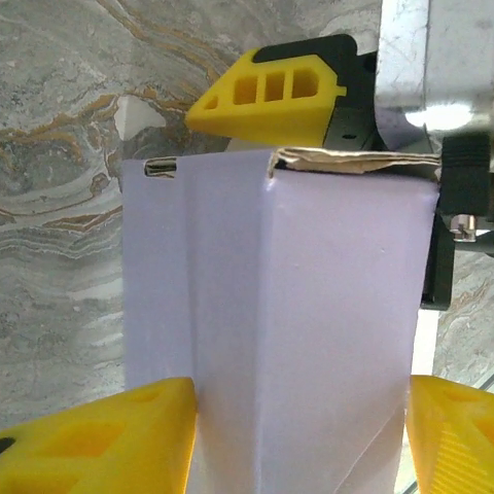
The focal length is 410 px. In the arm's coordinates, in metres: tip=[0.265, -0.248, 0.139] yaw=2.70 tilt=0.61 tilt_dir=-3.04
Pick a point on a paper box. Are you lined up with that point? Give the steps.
Paper box: pixel (274, 277)
Going straight down, the gripper lands at: (299, 399)
Error right in the image ≈ -0.015 m
Error up in the image ≈ 0.034 m
Image right, in the arm's axes = (cos(yaw), sin(yaw)) = (cos(2.70), sin(2.70)) = (-0.904, 0.427)
Image up, in the arm's axes = (-sin(yaw), cos(yaw)) = (-0.427, -0.904)
Move = error right * image right + error up * image up = -0.015 * (-0.904, 0.427) + 0.034 * (-0.427, -0.904) = (-0.001, -0.037) m
Target = tip + move = (0.265, -0.248) + (-0.001, -0.037) = (0.264, -0.285) m
Distance to move = sqrt((-0.001)^2 + (-0.037)^2) = 0.037 m
Lined up (within 0.02 m)? 0.037 >= 0.02, so no
